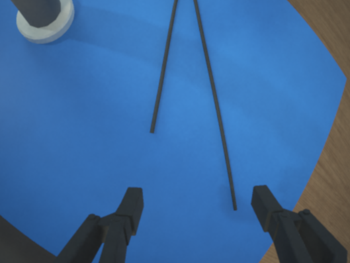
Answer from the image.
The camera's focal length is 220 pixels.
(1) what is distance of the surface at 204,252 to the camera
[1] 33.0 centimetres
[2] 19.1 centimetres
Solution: 1
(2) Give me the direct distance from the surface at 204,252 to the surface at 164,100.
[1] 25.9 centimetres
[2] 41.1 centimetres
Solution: 1
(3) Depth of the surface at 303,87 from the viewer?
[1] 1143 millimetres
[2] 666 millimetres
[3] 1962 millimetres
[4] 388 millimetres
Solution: 4
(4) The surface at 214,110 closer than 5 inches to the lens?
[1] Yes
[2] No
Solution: 2
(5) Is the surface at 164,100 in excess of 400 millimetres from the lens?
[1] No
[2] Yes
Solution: 1
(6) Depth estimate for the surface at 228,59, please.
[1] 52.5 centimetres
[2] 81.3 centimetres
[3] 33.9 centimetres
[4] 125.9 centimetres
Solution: 3
